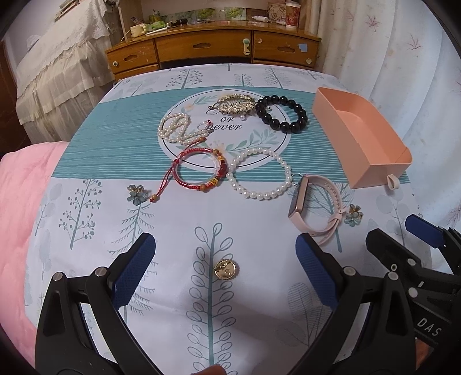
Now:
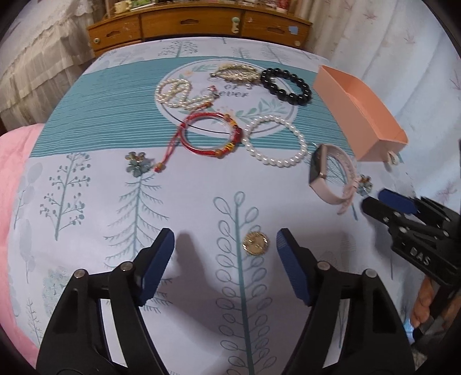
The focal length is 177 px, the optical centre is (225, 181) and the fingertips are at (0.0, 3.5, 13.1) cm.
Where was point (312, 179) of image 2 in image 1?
[291, 212]
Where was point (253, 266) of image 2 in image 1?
[222, 288]
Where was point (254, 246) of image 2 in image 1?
[223, 271]
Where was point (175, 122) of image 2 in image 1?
[171, 157]
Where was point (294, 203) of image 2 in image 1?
[269, 235]
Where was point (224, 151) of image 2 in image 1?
[208, 185]
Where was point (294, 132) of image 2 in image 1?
[281, 164]
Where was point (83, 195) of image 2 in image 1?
[94, 216]
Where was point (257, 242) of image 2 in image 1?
[227, 269]
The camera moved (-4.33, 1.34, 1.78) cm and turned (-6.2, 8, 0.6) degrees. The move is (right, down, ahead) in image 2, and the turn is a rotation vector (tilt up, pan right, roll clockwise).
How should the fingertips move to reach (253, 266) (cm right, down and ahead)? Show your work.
Match in image 1: (222, 288)
Lens distortion: significant, but it mostly cancels in the depth
With the camera's turn undone = (222, 288) rotated by (6.2, -8, -0.6) degrees = (199, 265)
Disparity in x = 199 - 253 = -54 px
Pixels from centre = 199 - 225 = -26 px
Depth = (focal length · move right - pixels from centre · move ahead) / disparity = (177 · (-4.33) - (-26) · 1.78) / (-54) = (-766.41 - (-46.28)) / (-54) = -720.13 / (-54) = 13.3 cm
Right of the camera ≈ 2.3 cm
Down from the camera ≈ 6.9 cm
Offset = (right, down, depth) - fingertips = (2.3, 6.9, 13.3) - (0.0, 3.5, 13.1) = (2.3, 3.4, 0.2) cm
Between the fingers? no
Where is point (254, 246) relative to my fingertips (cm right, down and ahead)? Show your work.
Match in image 1: (223, 271)
Lens distortion: small
With the camera's turn undone = (223, 271) rotated by (6.2, -8, -0.6) degrees = (200, 249)
Disparity in x = 200 - 254 = -54 px
Pixels from centre = 200 - 225 = -25 px
Depth = (focal length · move right - pixels from centre · move ahead) / disparity = (177 · (-4.33) - (-25) · 1.78) / (-54) = (-766.41 - (-44.5)) / (-54) = -721.91 / (-54) = 13.4 cm
Right of the camera ≈ 2.3 cm
Down from the camera ≈ 5.1 cm
Offset = (right, down, depth) - fingertips = (2.3, 5.1, 13.4) - (0.0, 3.5, 13.1) = (2.3, 1.6, 0.3) cm
Between the fingers? maybe
